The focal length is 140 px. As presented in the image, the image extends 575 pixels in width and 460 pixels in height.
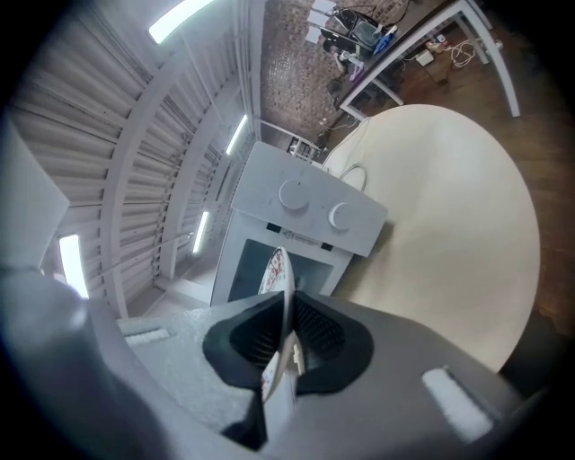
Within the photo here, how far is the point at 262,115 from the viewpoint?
380.9 centimetres

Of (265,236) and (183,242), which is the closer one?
(265,236)

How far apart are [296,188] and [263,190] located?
41 millimetres

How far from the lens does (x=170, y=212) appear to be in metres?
2.306

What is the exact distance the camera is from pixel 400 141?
0.735 feet

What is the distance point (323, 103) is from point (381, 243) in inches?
154.13

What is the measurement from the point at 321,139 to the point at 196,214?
430.1 cm

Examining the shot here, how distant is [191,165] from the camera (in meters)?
2.266

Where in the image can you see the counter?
[449, 225]

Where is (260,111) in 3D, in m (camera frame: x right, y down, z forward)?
(-0.973, -3.753, 3.650)

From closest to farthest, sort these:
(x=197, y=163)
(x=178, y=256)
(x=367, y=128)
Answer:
(x=367, y=128), (x=197, y=163), (x=178, y=256)

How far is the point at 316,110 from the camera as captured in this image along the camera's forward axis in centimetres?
291.1

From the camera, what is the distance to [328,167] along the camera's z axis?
2.015ft

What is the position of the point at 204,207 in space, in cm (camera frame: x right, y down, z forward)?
(-286.0, -60.5, 406.4)

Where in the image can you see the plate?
(276, 270)

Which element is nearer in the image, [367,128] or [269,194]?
[269,194]

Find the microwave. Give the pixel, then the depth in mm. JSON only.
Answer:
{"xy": [310, 220], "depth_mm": 186}

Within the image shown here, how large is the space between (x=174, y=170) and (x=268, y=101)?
316.5 cm

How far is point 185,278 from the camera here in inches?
119.65

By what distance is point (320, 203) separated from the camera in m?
0.180
